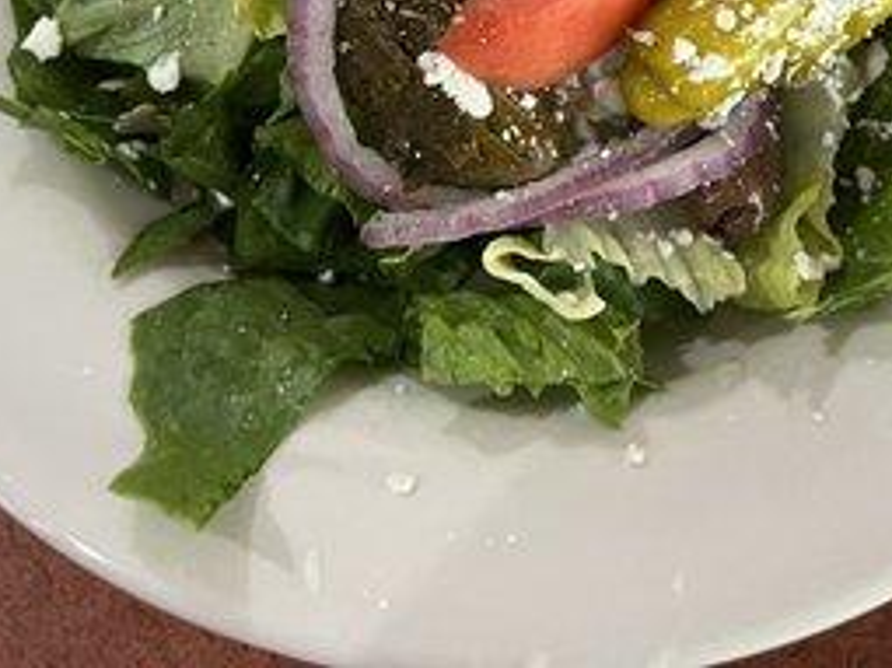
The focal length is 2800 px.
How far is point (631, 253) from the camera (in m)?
0.446
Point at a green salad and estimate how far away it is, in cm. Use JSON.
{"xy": [529, 12], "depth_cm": 42.5}
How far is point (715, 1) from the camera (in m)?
0.428
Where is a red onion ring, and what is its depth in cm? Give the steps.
Pixel: (592, 183)
Opposite edges: (365, 243), (771, 134)
Size in pixels = √((771 − 365)² + (243 − 134)²) = 420 px
Real size ≈ 6.6 cm
Distance from the camera = focal length × real size ÷ size in pixels = 2800 × 6.6 ÷ 420 = 44.0 cm
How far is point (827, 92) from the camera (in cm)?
45.6
